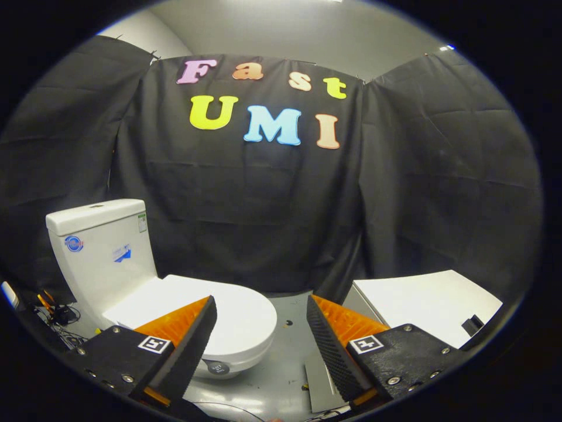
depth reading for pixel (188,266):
1.170 m
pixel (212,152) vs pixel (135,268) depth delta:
0.622 m
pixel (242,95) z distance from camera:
1.048 m
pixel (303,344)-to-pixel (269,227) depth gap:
0.492 m
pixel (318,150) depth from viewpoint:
1.186 m
